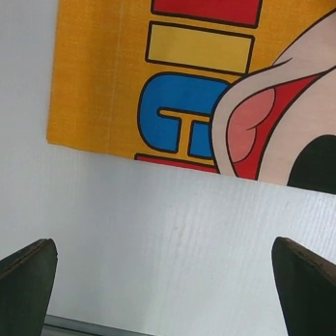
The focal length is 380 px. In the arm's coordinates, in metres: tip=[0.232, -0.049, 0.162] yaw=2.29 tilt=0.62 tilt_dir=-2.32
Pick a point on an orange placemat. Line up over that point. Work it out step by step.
Orange placemat: pixel (99, 64)
Going straight down, the gripper lands at: (178, 175)
Error right in the picture ≈ -0.059 m
Error up in the picture ≈ 0.082 m
Picture right, in the arm's axes = (cos(yaw), sin(yaw)) = (cos(2.29), sin(2.29)) = (-0.659, 0.752)
Picture up, in the arm's axes = (-sin(yaw), cos(yaw)) = (-0.752, -0.659)
Move = error right * picture right + error up * picture up = -0.059 * (-0.659, 0.752) + 0.082 * (-0.752, -0.659) = (-0.023, -0.098) m
Target = tip + move = (0.232, -0.049) + (-0.023, -0.098) = (0.209, -0.147) m
Distance to move = sqrt((-0.023)^2 + (-0.098)^2) = 0.101 m
Lined up before moving (within 0.02 m)? 0.101 >= 0.02, so no
